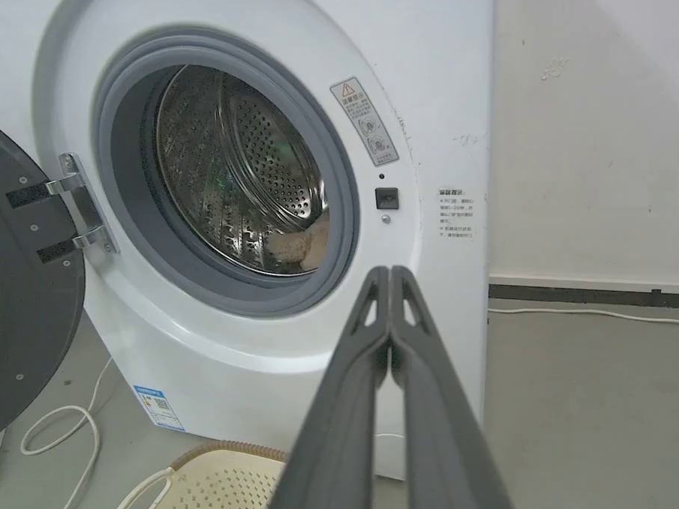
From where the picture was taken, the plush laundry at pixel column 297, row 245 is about 68.0 cm away.
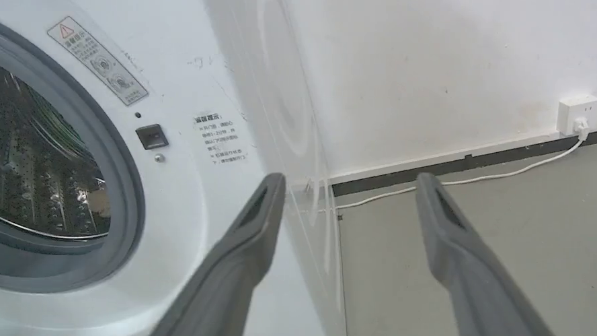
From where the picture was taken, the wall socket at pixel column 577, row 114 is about 77.3 cm away.
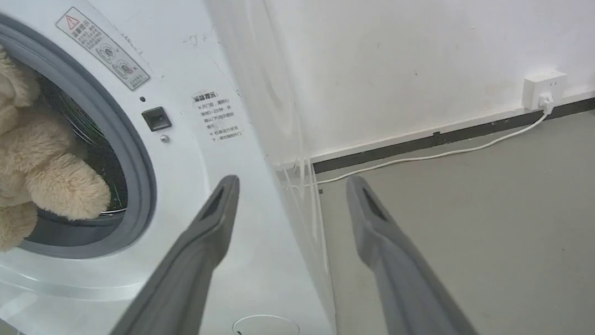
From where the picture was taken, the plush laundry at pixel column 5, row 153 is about 25.6 cm away.
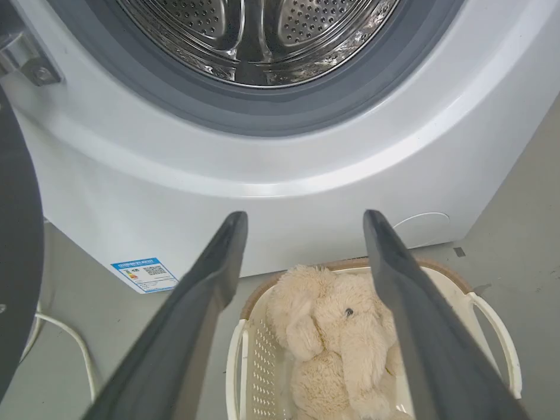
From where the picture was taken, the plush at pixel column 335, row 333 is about 34.1 cm away.
